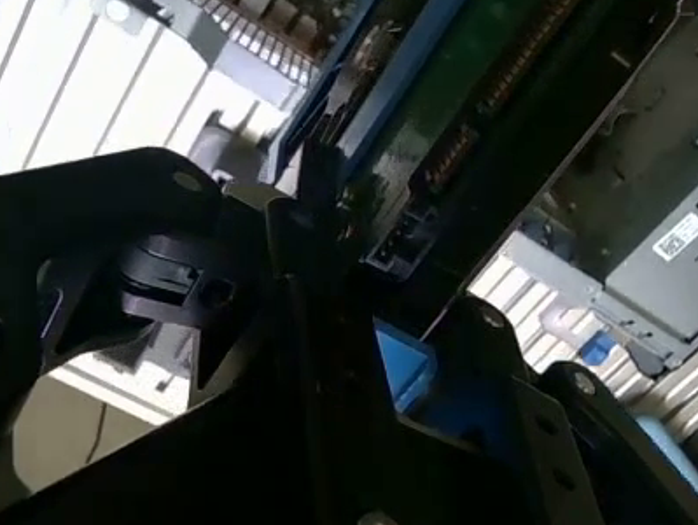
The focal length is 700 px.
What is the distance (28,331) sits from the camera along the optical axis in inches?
2.88

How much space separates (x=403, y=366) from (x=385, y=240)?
0.074 feet

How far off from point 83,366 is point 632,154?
47.6 centimetres

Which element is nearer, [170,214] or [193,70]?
[170,214]

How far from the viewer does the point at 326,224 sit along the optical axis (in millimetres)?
124

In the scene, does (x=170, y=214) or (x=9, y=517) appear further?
(x=170, y=214)

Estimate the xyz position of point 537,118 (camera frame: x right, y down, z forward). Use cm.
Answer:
(3.1, -2.4, 11.4)

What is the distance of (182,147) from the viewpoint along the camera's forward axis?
508mm

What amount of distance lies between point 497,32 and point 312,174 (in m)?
0.048

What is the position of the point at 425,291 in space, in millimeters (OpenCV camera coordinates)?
(14, 5, 126)

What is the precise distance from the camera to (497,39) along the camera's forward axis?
0.391ft

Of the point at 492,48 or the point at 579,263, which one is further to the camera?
the point at 579,263

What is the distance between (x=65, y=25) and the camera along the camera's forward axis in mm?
463

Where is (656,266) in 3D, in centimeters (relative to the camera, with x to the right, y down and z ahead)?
(15.8, 0.2, 35.7)

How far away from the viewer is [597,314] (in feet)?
1.213

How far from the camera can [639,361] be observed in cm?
40.2

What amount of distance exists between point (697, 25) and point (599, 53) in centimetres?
35.2

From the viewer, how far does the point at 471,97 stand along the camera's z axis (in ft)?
0.388

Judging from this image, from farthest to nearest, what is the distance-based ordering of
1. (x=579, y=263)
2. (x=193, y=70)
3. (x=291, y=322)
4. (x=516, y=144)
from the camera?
(x=193, y=70)
(x=579, y=263)
(x=516, y=144)
(x=291, y=322)

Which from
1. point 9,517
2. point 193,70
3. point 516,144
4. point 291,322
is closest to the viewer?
point 9,517

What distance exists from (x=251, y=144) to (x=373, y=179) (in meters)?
0.379

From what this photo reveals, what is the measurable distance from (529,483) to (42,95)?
49.3 centimetres

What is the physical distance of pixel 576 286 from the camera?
1.177ft
